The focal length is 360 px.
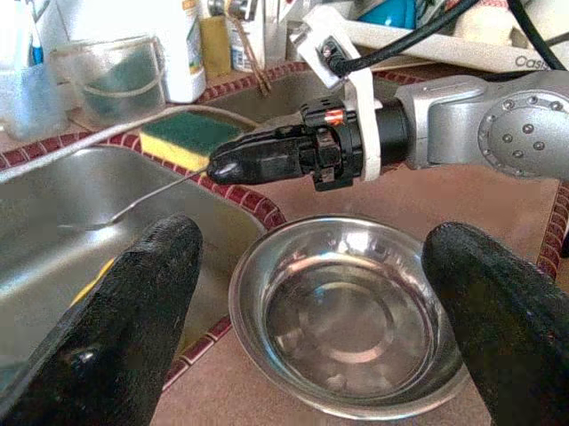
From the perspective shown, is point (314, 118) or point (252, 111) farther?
point (252, 111)

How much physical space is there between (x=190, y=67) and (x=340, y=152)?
1.140ft

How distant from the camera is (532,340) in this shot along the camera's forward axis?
63mm

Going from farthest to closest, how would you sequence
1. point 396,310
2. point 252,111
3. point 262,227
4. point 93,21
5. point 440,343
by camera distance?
point 252,111 > point 93,21 > point 262,227 > point 396,310 > point 440,343

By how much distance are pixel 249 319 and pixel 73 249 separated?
13.92 inches

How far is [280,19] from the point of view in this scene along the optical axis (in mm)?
678

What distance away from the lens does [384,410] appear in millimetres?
165

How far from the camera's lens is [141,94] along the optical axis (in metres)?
0.429

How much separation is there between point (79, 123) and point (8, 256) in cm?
17.4

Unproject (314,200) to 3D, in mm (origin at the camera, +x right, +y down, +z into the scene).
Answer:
(24, -9, 338)

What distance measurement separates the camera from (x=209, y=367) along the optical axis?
0.661 feet

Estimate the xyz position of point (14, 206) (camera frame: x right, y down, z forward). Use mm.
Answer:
(-299, -3, 387)

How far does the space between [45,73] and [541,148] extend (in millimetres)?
469

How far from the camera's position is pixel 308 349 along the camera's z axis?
0.214 m

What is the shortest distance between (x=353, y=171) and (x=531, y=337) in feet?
0.633

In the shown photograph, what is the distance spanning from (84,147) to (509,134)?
42.1cm

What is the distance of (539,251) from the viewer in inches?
11.52

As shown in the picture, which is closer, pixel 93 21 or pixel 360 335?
pixel 360 335

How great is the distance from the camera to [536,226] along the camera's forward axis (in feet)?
1.045

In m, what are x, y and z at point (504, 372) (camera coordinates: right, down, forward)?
(0.041, 0.031, 0.068)

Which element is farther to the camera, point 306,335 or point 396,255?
point 396,255

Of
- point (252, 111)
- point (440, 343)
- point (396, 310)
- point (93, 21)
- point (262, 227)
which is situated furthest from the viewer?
point (252, 111)

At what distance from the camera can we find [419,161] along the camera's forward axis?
0.827ft
